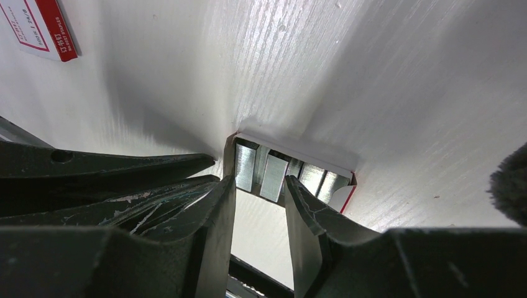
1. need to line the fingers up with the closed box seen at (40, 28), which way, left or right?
Left.
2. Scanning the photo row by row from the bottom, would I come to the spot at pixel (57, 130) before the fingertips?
No.
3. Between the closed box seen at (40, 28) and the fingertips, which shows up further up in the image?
The closed box seen at (40, 28) is further up in the image.
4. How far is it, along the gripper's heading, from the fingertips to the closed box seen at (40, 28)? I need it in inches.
The closed box seen at (40, 28): 2.6in.
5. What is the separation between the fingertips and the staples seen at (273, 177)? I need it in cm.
Around 1.1cm, I'd say.
